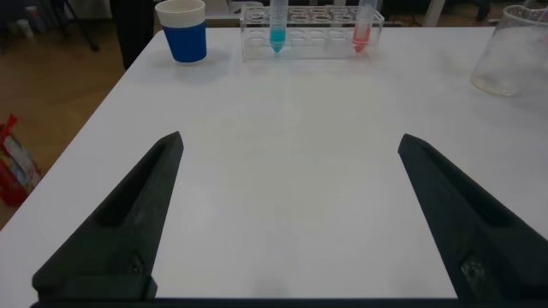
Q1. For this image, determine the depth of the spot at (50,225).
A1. approx. 25.4cm

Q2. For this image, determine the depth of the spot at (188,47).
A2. approx. 45.3cm

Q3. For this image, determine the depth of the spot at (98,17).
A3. approx. 269.3cm

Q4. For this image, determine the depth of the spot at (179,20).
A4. approx. 41.7cm

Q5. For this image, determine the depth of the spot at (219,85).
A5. approx. 43.2cm

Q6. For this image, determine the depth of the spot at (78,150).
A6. approx. 32.7cm

